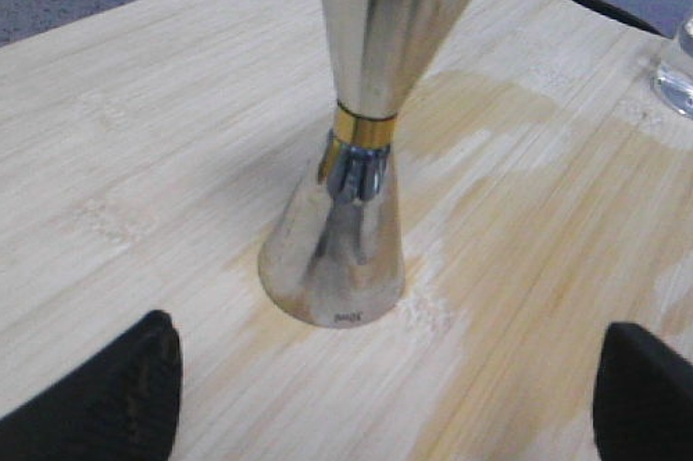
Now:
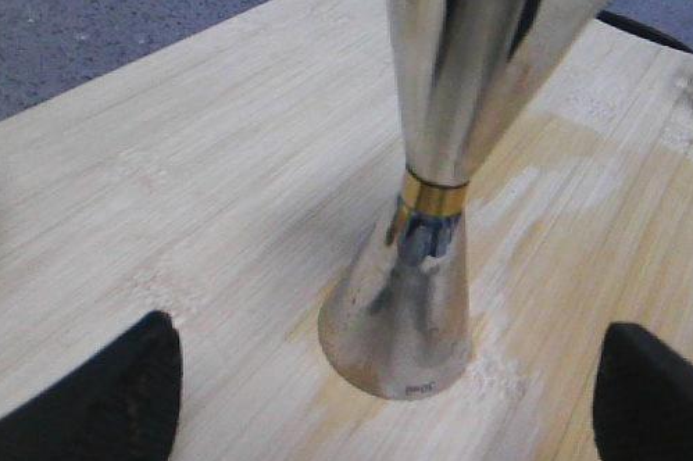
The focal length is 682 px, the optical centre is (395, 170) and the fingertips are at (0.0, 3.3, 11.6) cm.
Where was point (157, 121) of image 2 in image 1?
[121, 67]
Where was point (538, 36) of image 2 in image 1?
out of view
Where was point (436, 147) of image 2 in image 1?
[363, 81]
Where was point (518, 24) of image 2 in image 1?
out of view
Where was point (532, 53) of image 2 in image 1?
out of view
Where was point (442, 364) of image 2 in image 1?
[373, 298]
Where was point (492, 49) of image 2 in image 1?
out of view
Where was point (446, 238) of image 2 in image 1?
[376, 171]
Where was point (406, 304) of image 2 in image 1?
[336, 235]
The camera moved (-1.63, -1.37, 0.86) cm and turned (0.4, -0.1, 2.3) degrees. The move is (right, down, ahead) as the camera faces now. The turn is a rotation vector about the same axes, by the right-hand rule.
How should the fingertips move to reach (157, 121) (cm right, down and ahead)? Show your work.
Match in image 1: (121, 67)
Lens distortion: small
Corrected for the turn = (121, 67) rotated by (-0.4, 0.1, -2.3) degrees = (119, 83)
Disparity in x = 119 - 157 = -38 px
Pixels from centre = 119 - 395 = -276 px
Depth = (focal length * move right - pixels from centre * move ahead) / disparity = (682 * (-1.63) - (-276) * 0.86) / (-38) = (-1111.66 - (-237.36)) / (-38) = -874.3 / (-38) = 23.0 cm
Right of the camera = (x - centre x) * depth / focal length = (157 - 395) * 23.0 / 682 = -8.0 cm
Down from the camera = (y - centre y) * depth / focal length = (121 - 170) * 23.0 / 682 = -1.7 cm
Offset = (right, down, depth) - fingertips = (-8.0, -1.7, 23.0) - (0.0, 3.3, 11.6) = (-8.0, -5.0, 11.4) cm
If I closed now, would that point be between the fingertips? no
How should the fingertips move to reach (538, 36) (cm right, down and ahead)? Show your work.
Match in image 1: out of view, so can't triangulate
Depth by eye ~ 11.2 cm
Right of the camera = (x - centre x) * depth / focal length = (538 - 395) * 11.2 / 682 = 2.3 cm
Down from the camera = (y - centre y) * depth / focal length = (36 - 170) * 11.2 / 682 = -2.2 cm
Offset = (right, down, depth) - fingertips = (2.3, -2.2, 11.2) - (0.0, 3.3, 11.6) = (2.3, -5.5, -0.4) cm
If I closed now, would that point be between the fingertips? no
